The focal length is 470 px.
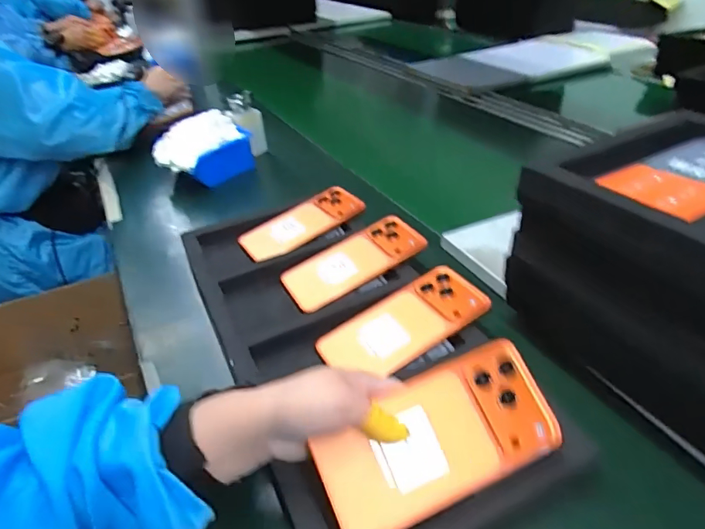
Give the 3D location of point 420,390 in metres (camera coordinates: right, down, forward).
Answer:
(0.047, 0.087, 0.328)

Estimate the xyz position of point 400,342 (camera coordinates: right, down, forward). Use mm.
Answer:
(44, 73, 443)

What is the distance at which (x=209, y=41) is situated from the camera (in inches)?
64.53

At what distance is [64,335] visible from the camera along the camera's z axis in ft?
3.249

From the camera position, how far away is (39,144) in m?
0.804

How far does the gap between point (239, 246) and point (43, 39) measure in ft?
4.731

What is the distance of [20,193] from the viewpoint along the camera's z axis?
33.84 inches

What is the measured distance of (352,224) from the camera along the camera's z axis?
0.626 metres

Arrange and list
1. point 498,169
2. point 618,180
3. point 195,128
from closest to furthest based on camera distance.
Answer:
point 618,180
point 195,128
point 498,169

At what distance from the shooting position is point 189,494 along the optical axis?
0.958 feet

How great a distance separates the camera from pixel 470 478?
0.309 m

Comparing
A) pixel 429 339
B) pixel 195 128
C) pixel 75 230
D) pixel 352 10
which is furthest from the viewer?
pixel 352 10

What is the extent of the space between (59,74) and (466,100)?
850mm

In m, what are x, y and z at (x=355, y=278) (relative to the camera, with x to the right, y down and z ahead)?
(0.004, 0.016, 0.523)

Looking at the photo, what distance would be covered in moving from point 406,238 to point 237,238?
227 millimetres

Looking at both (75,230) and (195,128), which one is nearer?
(195,128)

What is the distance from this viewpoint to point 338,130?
1.650m

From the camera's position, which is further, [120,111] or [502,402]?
[120,111]

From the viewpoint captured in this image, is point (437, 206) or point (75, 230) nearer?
point (75, 230)

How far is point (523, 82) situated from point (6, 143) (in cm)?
110.5

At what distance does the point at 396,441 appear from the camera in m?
0.310

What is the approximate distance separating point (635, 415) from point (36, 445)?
0.429 m

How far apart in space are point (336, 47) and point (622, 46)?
897 mm
